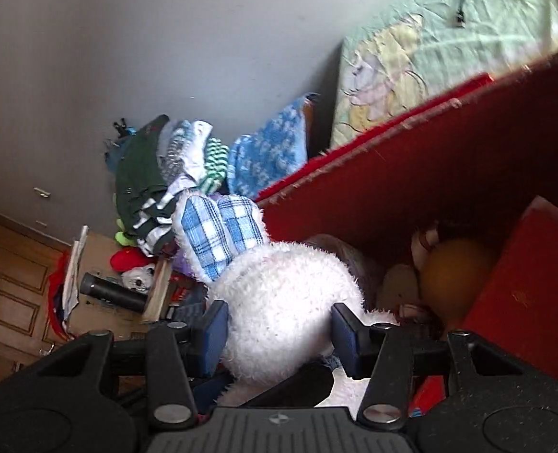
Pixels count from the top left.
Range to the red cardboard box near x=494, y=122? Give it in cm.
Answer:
Approximately 14.5 centimeters
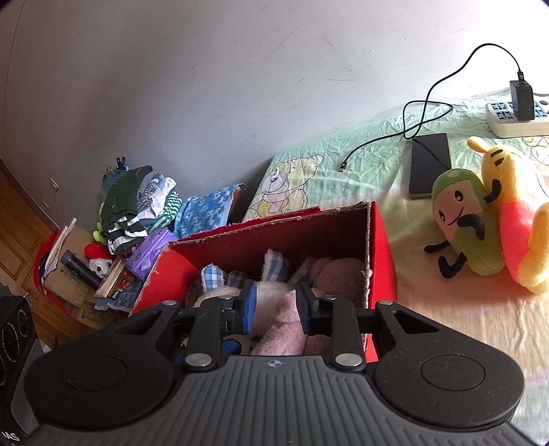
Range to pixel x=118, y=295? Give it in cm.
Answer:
Approximately 65.0 centimeters
